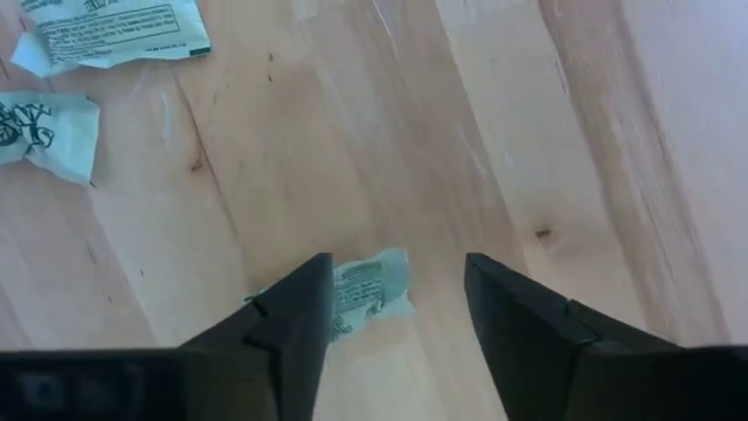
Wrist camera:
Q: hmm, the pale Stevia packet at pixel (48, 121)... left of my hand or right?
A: left
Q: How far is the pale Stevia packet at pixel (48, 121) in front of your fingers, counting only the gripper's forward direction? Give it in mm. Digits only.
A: 27
